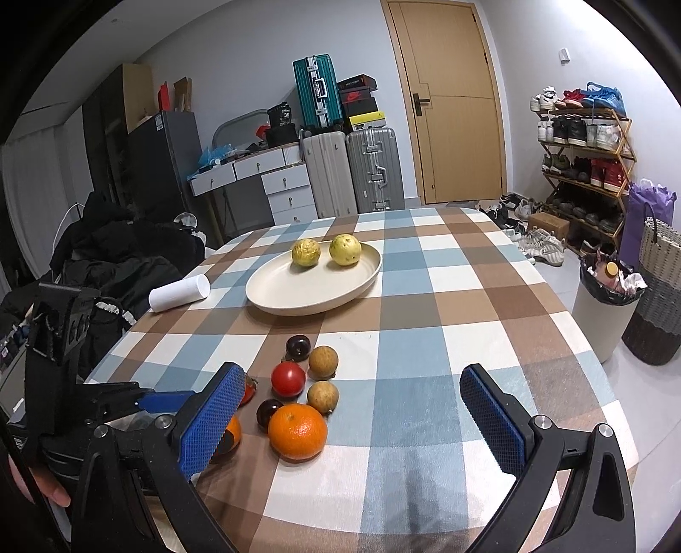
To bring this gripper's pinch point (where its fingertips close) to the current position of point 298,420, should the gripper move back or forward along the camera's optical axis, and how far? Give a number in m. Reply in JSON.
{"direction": "forward", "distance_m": 0.027}

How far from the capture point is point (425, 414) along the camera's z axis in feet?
0.584

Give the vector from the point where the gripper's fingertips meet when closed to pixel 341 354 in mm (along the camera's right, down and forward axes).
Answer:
(-12, 21, 122)

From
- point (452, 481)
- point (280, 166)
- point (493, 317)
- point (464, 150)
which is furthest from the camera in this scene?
point (464, 150)

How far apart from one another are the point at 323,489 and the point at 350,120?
6.587ft

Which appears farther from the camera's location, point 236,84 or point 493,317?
point 236,84

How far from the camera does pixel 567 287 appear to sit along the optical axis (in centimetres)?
90.8

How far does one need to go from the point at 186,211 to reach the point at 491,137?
2.793 metres

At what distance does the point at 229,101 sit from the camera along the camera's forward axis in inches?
67.31

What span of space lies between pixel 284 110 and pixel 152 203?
1.421 meters

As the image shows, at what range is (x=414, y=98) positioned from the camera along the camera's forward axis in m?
1.734

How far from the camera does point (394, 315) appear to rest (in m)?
0.288

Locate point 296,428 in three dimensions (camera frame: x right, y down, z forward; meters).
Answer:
(-0.036, 0.086, 0.151)

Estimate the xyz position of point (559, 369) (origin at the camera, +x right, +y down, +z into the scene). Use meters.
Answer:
(0.184, 0.067, 0.172)

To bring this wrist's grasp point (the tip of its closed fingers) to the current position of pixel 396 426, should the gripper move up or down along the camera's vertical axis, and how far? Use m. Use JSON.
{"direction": "down", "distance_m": 0.060}

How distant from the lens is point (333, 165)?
1663 millimetres

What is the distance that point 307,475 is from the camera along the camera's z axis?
0.149 m

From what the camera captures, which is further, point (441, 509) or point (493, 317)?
point (493, 317)

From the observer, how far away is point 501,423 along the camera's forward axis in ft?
0.228

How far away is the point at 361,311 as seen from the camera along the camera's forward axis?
1.000 ft

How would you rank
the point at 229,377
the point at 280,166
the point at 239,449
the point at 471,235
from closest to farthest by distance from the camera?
the point at 229,377 → the point at 239,449 → the point at 471,235 → the point at 280,166

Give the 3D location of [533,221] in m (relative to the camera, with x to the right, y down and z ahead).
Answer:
(1.044, -0.426, 1.204)

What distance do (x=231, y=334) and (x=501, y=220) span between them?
5.566 feet

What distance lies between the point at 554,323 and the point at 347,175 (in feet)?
5.696

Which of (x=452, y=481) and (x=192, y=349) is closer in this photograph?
(x=452, y=481)

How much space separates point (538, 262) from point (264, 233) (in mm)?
1295

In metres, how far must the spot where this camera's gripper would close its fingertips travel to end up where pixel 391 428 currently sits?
0.081
